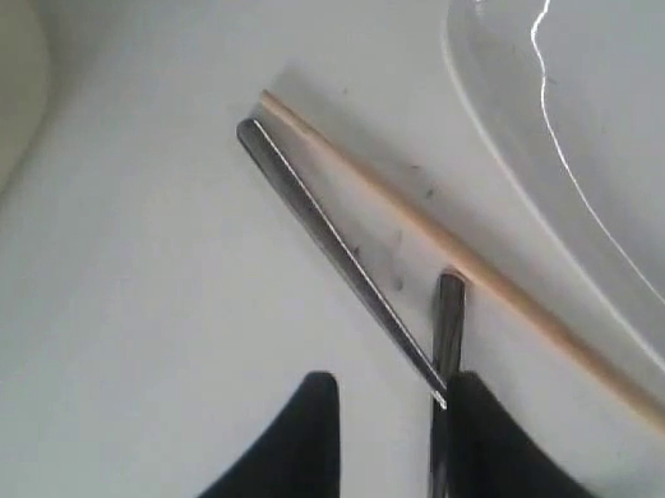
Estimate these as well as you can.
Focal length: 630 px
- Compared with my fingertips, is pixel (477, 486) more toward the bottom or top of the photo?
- Bottom
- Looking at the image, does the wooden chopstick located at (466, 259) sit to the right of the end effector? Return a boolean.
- True
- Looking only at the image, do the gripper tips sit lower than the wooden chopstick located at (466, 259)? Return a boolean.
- True
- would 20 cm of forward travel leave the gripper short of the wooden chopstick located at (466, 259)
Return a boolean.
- False
